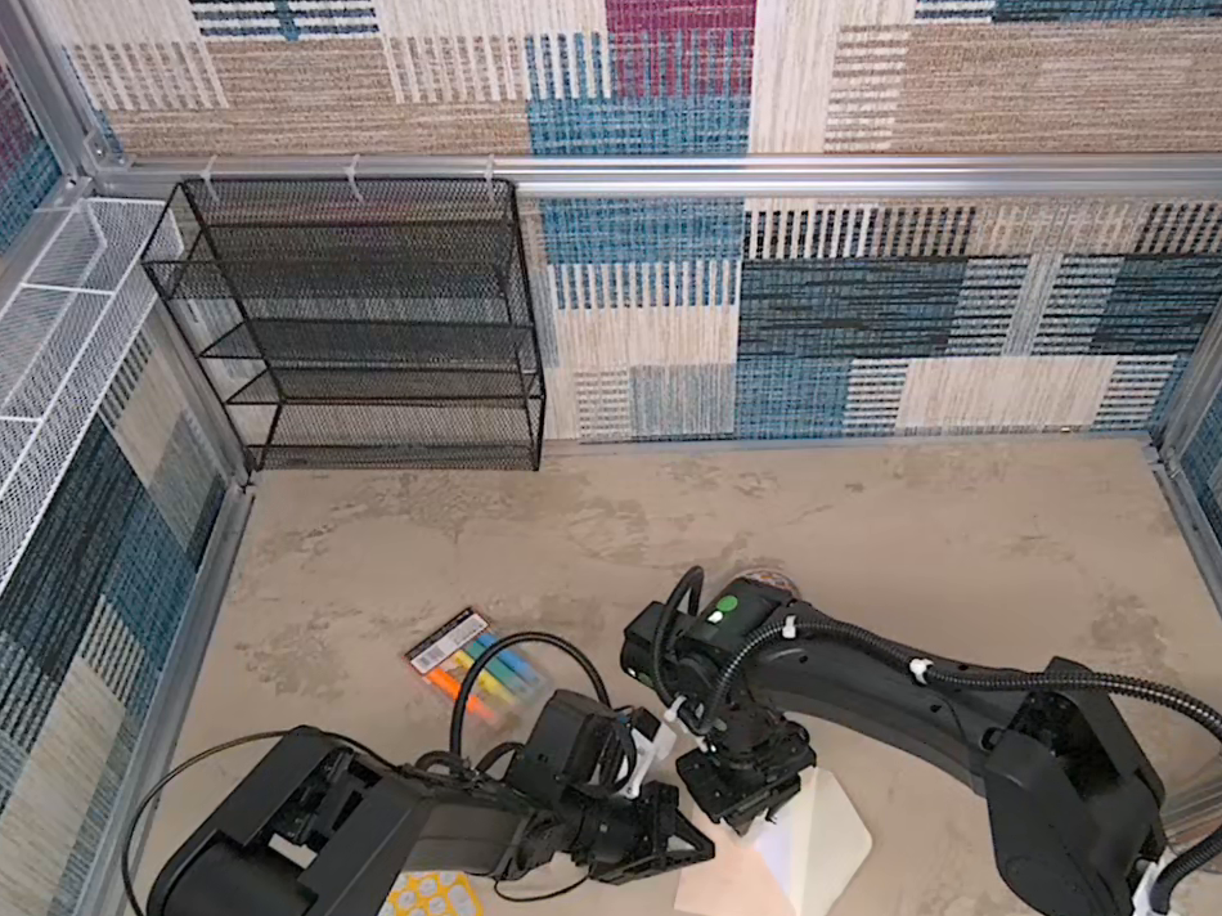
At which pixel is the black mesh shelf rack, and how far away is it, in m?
(340, 323), 1.112 m
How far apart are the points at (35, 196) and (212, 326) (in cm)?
23.1
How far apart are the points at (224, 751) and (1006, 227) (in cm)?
91.8
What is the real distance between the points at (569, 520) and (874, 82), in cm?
56.6
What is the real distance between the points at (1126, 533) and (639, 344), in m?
0.61
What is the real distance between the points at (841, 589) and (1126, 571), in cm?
33.1
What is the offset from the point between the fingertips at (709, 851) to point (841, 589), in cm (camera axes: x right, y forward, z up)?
15.4, 18.4, 23.1
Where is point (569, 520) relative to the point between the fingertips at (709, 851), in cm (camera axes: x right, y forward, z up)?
-15.6, 26.1, 31.0
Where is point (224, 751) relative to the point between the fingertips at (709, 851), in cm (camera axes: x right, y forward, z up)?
-25.7, -41.4, 18.0
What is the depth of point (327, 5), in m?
0.84
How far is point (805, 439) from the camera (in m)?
1.26
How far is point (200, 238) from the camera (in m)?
0.96
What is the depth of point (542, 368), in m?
1.13
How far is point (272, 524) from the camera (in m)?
1.17
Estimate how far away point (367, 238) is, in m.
1.03
